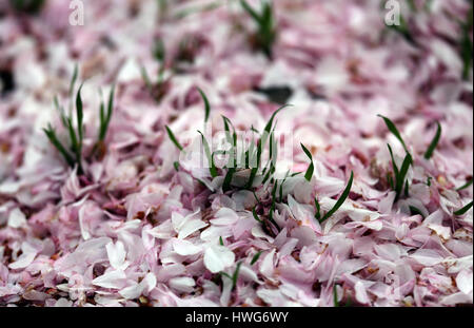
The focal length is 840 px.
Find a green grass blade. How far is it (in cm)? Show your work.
Position in the image: (79, 114)
Opposite edges: (79, 87), (80, 142)
Span in pixels = √((80 - 79)² + (142 - 87)²) = 55 px
Actual span ≈ 3.1 cm
Depth = focal length × actual span / span in pixels = 840 × 3.1 / 55 = 47.3 cm
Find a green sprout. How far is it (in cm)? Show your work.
Position in the image: (79, 129)
Opposite edges: (67, 164), (76, 65)
Span in pixels = √((76 - 67)² + (164 - 65)²) = 99 px
Actual span ≈ 5.7 cm
Depth = focal length × actual span / span in pixels = 840 × 5.7 / 99 = 48.4 cm
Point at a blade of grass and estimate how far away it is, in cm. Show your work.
Position in the image: (340, 199)
Opposite edges: (322, 222), (353, 172)
Span in pixels = √((353 - 322)² + (222 - 172)²) = 59 px
Actual span ≈ 2.9 cm
Depth = focal length × actual span / span in pixels = 840 × 2.9 / 59 = 41.3 cm
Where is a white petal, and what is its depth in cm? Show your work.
Position in the image: (111, 280)
Opposite edges: (92, 282), (125, 277)
Span in pixels = √((125 - 92)² + (282 - 277)²) = 33 px
Actual span ≈ 1.7 cm
Depth = focal length × actual span / span in pixels = 840 × 1.7 / 33 = 43.3 cm
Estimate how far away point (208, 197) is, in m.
0.448
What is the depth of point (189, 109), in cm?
51.6
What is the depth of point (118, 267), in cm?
42.5
